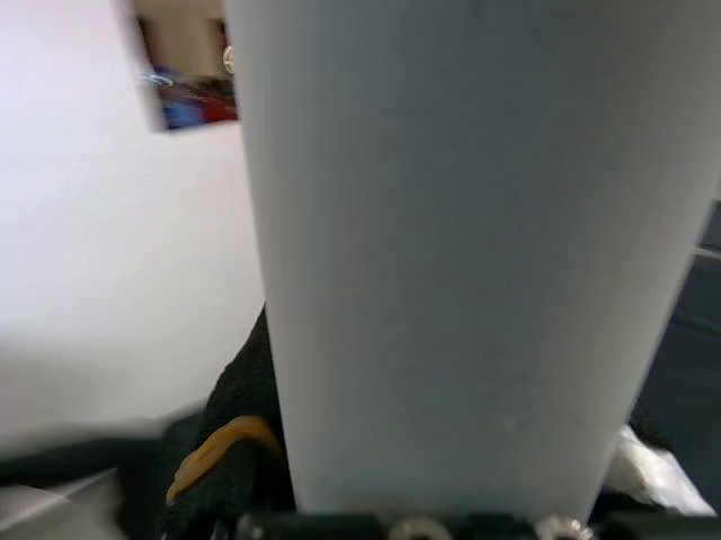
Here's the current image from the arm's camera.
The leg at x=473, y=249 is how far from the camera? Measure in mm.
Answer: 47 mm
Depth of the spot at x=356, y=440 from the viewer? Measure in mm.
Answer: 62 mm
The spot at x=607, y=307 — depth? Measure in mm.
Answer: 52 mm
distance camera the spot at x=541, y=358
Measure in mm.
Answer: 53 mm
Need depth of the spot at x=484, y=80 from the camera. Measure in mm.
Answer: 40 mm
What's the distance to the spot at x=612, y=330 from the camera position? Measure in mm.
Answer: 54 mm
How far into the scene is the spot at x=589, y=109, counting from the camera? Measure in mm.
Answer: 41 mm
